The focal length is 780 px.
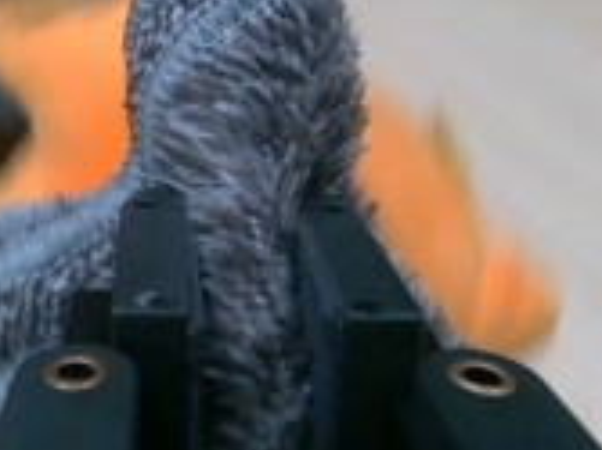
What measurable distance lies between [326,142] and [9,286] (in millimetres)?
44

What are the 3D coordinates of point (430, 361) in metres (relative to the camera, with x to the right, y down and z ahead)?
(0.011, 0.013, 0.076)

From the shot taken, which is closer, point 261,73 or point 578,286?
point 261,73

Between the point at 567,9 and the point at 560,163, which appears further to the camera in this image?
the point at 567,9

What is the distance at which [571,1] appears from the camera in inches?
15.05

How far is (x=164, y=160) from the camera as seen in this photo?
0.09 metres

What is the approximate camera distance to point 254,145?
0.311 ft

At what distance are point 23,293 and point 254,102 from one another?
0.04 meters

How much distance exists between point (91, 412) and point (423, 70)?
28.6cm

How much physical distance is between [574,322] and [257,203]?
169 mm

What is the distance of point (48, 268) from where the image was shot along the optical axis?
0.09 meters

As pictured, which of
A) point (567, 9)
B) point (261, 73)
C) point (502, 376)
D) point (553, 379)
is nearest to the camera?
point (502, 376)

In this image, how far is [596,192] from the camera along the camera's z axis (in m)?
0.28

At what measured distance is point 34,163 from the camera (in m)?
0.14

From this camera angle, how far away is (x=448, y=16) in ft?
1.19

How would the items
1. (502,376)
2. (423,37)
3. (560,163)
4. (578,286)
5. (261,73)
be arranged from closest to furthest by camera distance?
(502,376), (261,73), (578,286), (560,163), (423,37)

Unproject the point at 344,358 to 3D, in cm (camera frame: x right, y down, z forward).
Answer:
(0.4, 1.2, 7.4)

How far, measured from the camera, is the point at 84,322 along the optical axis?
3.24 inches

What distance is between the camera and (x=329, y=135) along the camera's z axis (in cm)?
10.2

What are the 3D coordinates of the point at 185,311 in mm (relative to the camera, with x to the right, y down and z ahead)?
(-11, 8, 70)

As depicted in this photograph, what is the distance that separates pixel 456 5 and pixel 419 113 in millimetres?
90

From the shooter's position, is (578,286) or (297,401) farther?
(578,286)
